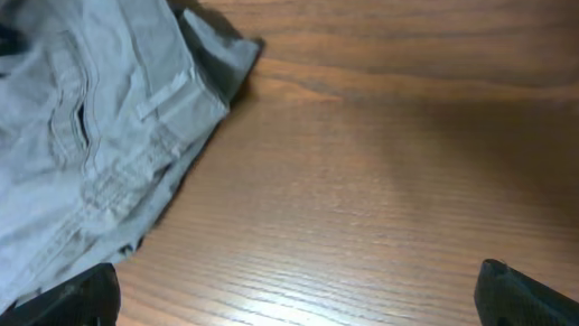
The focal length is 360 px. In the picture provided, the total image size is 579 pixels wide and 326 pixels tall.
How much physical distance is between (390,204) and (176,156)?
0.155m

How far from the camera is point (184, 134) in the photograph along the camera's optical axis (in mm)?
263

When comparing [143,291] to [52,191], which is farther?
[52,191]

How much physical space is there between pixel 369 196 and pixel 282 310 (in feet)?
0.311

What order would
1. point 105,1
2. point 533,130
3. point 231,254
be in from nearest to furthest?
point 533,130 → point 231,254 → point 105,1

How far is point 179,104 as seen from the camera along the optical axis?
25.3 centimetres

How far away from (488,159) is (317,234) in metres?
0.117

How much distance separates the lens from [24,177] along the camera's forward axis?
0.315 m

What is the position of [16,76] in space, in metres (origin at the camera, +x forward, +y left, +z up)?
(0.322, 0.242, 0.076)

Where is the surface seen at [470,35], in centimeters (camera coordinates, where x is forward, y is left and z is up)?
(23.4, -11.9, 8.4)

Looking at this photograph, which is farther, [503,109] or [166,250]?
[166,250]

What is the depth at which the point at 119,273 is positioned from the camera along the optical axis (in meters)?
0.283

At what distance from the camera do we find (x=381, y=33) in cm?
25.3

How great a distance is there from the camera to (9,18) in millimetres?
330

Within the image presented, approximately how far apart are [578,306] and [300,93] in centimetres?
21.4

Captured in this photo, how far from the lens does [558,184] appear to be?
20.7cm

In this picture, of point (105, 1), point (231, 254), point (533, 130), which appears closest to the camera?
point (533, 130)

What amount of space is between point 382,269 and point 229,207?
11.4 cm

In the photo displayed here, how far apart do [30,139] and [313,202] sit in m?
0.256

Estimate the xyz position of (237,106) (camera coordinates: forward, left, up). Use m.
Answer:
(0.277, 0.039, 0.042)

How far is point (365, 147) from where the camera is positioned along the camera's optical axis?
243 millimetres

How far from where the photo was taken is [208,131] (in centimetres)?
27.2

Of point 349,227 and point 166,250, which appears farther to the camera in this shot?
point 166,250
